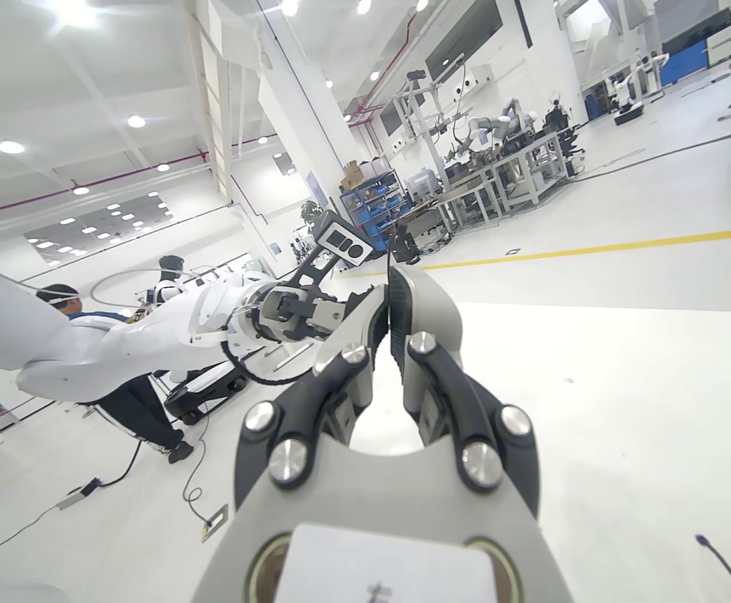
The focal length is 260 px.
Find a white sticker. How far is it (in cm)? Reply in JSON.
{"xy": [331, 564], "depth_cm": 4.3}
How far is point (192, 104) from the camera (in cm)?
505.5
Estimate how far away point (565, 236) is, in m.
2.310
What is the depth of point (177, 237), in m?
6.022
